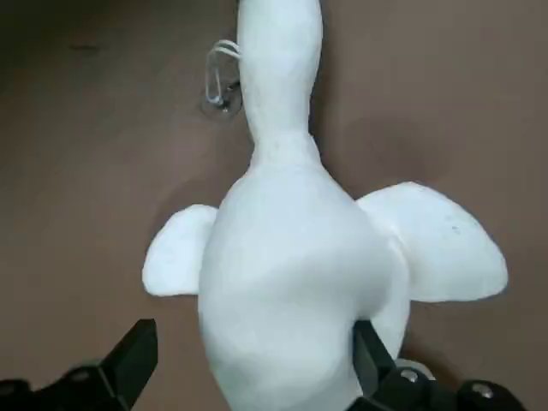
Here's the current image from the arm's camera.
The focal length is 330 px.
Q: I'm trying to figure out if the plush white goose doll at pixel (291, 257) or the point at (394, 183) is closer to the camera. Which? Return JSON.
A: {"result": "plush white goose doll at pixel (291, 257)"}
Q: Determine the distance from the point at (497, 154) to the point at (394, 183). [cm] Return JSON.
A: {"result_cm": 6.5}
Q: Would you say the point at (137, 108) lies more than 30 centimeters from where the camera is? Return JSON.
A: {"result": false}
